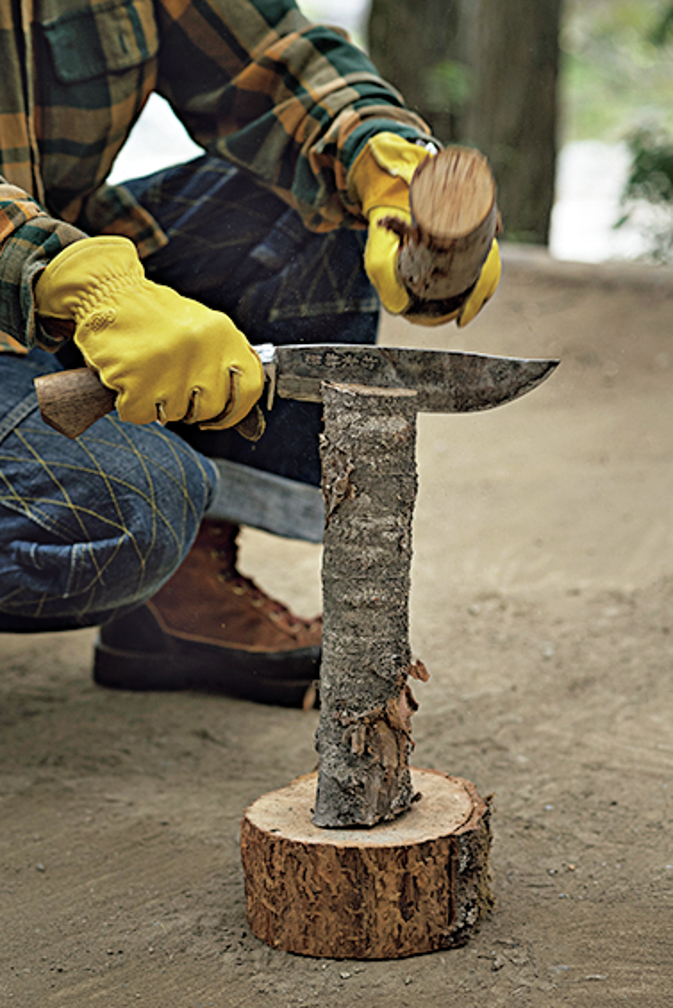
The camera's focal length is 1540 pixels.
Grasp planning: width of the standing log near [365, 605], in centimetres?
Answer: 5.7 cm.
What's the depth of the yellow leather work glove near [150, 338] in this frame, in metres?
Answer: 1.030 m.
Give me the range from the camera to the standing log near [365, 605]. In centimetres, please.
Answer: 106.7 cm.
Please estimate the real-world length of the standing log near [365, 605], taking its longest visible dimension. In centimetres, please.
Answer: 30.3 cm.
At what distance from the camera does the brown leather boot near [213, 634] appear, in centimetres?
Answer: 147.2 cm.
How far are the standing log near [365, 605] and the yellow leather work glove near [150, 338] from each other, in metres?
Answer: 0.235 m.
